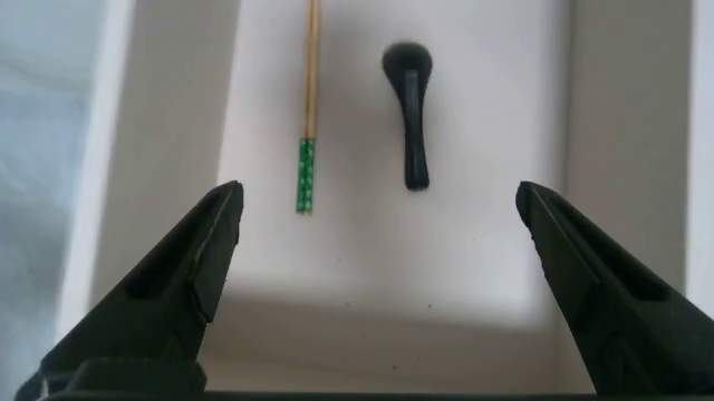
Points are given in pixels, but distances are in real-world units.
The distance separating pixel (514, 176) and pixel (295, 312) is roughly 24.2 cm.
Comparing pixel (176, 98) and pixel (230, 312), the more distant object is pixel (230, 312).
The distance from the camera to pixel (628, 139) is 25.5 cm.
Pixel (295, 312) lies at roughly 34.2 cm from the camera.
